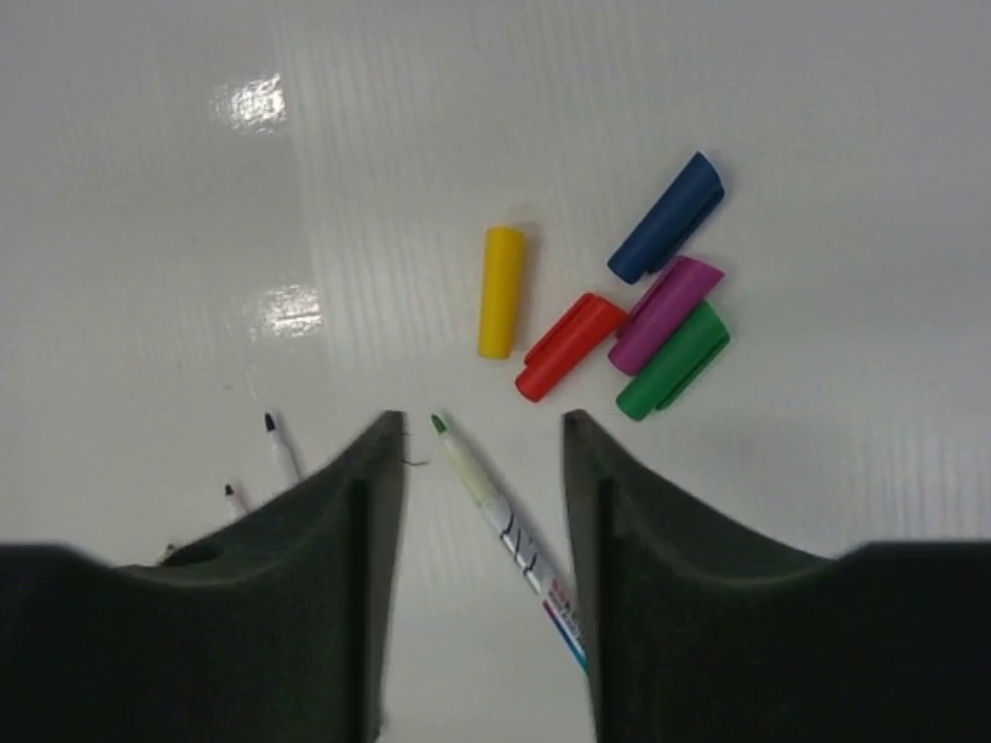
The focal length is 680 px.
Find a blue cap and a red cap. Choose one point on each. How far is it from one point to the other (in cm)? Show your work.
Blue cap: at (691, 197), depth ≈ 19.7 cm
Red cap: at (594, 316), depth ≈ 21.2 cm
Gap across the image ≈ 4.3 cm
Depth gap = 21.2 − 19.7 = 1.5 cm
Distance = √(gap across the image² + depth gap²) = √(4.3² + 1.5²) = 4.6 cm
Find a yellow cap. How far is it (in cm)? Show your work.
Location: (502, 287)
Opposite edges: (497, 358), (506, 227)
Span in the image = √((506 − 497)² + (358 − 227)²) = 131 px
Actual span ≈ 4.2 cm
Depth = focal length × actual span / span in the image = 680 × 4.2 / 131 = 21.8 cm
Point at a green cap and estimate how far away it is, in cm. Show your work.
Location: (703, 335)
Opposite edges: (630, 417), (718, 317)
Span in the image = √((718 − 630)² + (417 − 317)²) = 133 px
Actual span ≈ 4.0 cm
Depth = focal length × actual span / span in the image = 680 × 4.0 / 133 = 20.5 cm
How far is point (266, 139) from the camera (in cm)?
24.0
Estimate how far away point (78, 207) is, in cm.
26.7
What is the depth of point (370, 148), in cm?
23.0
